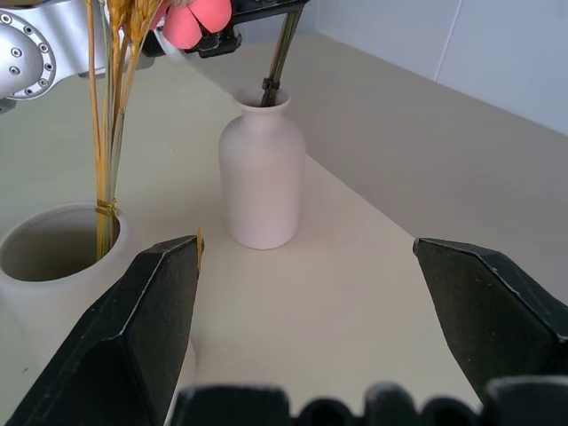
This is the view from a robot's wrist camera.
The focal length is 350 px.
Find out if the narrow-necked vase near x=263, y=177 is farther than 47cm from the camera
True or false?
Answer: False
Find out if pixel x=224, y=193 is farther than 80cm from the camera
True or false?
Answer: False
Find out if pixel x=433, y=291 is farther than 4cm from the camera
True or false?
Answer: True
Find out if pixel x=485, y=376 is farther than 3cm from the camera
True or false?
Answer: True
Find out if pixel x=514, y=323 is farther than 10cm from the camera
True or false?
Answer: False
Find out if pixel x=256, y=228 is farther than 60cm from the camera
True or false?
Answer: False
